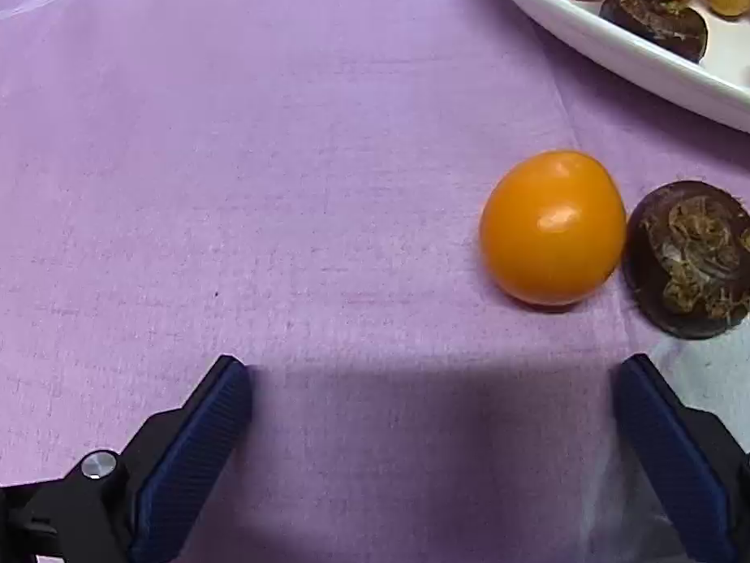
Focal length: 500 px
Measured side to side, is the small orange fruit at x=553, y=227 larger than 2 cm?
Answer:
Yes.
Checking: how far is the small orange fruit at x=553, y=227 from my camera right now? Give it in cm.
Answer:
Roughly 10.7 cm from the viewpoint.
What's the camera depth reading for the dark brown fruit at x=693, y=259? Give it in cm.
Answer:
Around 11.1 cm.
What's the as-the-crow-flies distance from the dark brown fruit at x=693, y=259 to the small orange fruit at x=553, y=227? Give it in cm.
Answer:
Approximately 3.9 cm.
